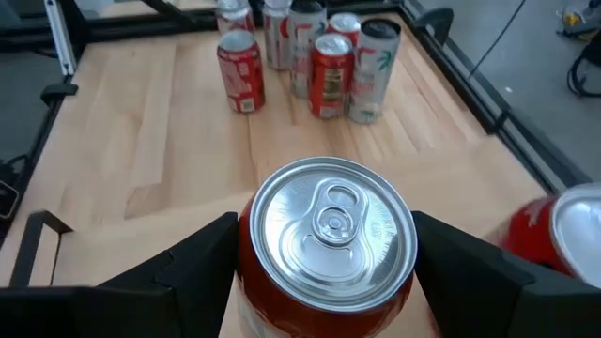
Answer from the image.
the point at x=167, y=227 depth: 24.8cm
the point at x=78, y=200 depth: 42.9cm
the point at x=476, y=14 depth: 243.4cm
